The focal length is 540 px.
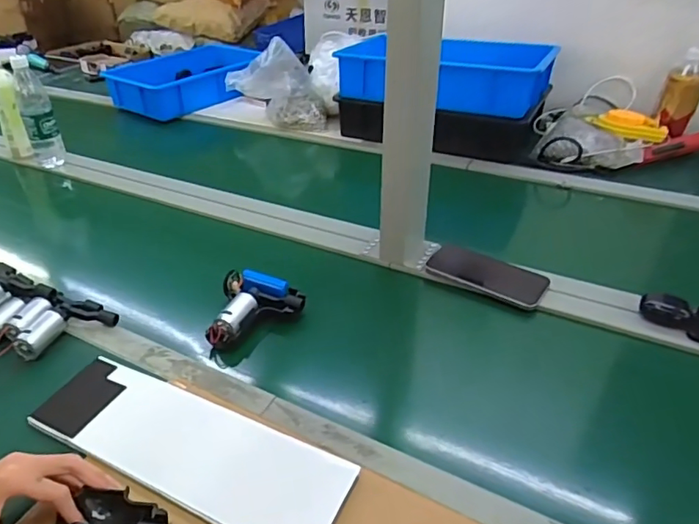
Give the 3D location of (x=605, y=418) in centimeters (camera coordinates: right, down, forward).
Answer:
(58.0, 36.1, 129.8)

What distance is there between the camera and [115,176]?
111.7 cm

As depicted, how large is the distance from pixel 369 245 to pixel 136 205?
0.563 meters

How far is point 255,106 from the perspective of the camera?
1418 mm

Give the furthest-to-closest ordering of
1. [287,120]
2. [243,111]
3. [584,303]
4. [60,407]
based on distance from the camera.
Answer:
[243,111], [287,120], [584,303], [60,407]

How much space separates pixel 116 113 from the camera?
58.62 inches

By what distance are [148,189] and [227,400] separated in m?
0.666

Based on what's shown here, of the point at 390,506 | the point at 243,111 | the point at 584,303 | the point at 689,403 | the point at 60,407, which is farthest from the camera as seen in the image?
the point at 243,111

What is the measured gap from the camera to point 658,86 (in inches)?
44.38

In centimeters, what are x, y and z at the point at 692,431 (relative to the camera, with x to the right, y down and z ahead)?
(67.7, 33.9, 114.6)

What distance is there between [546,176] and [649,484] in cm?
79.8

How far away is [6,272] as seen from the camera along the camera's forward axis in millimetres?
718

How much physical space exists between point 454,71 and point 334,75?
28.2 centimetres

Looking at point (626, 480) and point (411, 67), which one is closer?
point (411, 67)

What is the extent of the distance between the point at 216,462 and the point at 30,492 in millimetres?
163

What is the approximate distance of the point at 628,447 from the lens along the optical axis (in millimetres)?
1312

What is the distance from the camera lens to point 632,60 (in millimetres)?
1198

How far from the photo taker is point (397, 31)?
0.638 meters

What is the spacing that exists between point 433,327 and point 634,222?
452 mm

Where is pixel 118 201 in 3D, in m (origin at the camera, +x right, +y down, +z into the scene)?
(-0.504, -0.133, 1.129)

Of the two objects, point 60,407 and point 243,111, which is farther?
point 243,111

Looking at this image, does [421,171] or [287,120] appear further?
[287,120]

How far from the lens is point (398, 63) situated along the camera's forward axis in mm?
656
